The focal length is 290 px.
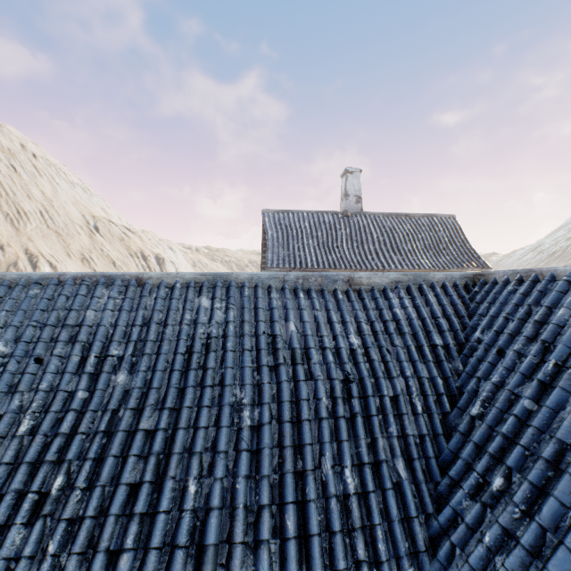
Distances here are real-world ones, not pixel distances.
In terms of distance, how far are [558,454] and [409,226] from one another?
13654 millimetres

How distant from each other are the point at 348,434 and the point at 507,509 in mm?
1307

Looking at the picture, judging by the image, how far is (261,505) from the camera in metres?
2.49

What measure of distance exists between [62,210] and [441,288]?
78.9 meters

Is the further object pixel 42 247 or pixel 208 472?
pixel 42 247

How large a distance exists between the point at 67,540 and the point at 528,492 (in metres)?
3.59

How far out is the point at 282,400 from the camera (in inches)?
119

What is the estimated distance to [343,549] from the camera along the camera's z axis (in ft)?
7.70

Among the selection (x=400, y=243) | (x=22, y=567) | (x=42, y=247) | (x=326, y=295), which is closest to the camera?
(x=22, y=567)

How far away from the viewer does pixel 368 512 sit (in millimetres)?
2543

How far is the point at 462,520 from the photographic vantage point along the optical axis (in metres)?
2.42

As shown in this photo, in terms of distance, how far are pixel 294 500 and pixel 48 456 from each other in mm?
2245

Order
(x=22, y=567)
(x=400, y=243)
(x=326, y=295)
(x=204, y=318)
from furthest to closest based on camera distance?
(x=400, y=243)
(x=326, y=295)
(x=204, y=318)
(x=22, y=567)

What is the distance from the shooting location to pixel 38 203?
2281 inches

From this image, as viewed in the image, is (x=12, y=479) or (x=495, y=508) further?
(x=12, y=479)

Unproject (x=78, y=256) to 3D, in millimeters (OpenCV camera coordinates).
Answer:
(-38985, -5449, 53656)

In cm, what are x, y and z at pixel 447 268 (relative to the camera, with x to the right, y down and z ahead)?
(717, -77, 1263)

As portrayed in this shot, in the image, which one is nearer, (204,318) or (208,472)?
(208,472)

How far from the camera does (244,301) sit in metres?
3.75

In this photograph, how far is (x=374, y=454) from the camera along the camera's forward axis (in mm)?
2859

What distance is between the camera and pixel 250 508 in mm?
2512

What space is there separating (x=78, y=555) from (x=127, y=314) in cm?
219

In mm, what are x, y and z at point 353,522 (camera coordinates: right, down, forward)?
(589, 2043, 2463)
